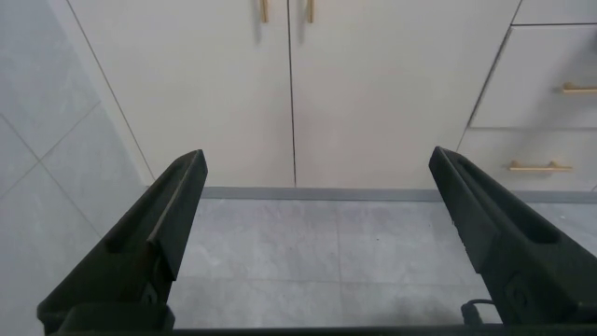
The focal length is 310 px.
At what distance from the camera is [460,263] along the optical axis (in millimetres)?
849

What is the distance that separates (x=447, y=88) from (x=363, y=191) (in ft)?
1.39

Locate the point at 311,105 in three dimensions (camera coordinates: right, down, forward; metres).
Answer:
(0.032, -0.151, 0.707)

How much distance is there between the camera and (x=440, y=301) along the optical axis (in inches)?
30.73

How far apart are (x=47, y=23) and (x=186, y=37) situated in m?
0.24

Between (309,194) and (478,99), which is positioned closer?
(478,99)

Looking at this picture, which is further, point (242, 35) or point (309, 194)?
point (309, 194)

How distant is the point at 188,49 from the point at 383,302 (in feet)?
2.47

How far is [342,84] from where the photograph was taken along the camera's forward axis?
668mm

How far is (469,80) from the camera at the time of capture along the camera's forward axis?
65.7 cm

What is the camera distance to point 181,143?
0.79 metres

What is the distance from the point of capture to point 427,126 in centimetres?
74.4

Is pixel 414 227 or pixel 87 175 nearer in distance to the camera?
pixel 87 175

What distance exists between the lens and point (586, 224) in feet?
3.03

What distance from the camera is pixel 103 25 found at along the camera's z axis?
1.923 ft

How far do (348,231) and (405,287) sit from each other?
21.8cm

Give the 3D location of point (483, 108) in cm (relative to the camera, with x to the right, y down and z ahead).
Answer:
(43.5, -14.3, 70.5)

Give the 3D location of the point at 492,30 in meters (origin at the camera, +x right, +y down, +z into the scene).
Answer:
(0.379, -0.270, 0.583)

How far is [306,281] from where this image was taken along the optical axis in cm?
82.4

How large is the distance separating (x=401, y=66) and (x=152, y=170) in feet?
2.31

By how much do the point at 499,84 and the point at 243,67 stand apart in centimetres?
55.7
